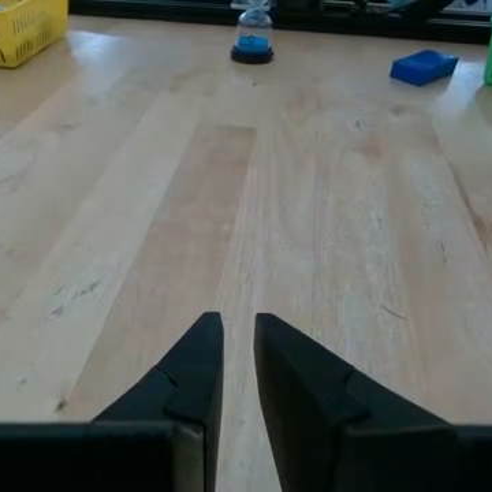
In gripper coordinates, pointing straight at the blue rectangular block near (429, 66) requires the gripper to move up.
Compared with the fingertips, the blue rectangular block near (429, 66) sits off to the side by 21.4 centimetres right.
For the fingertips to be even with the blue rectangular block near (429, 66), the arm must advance 36.1 centimetres.
